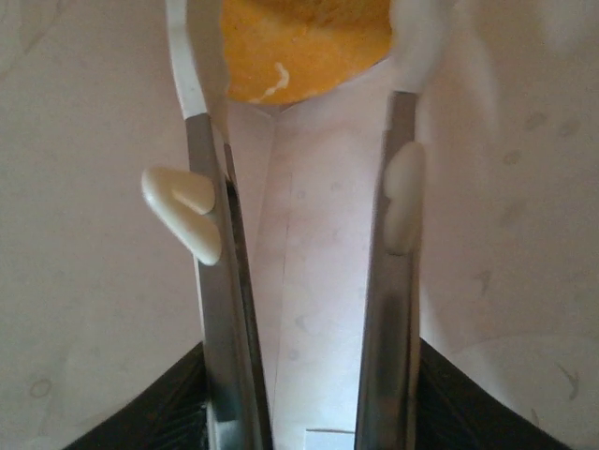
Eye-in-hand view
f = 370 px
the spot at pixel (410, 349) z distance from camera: 7 centimetres
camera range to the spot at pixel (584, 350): 14 centimetres
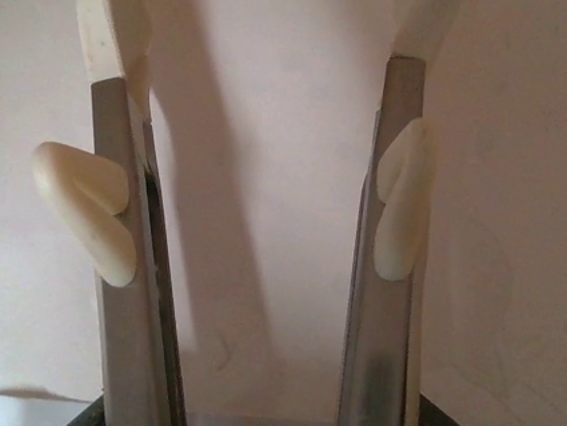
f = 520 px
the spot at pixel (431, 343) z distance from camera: 15 centimetres
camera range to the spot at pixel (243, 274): 15 centimetres
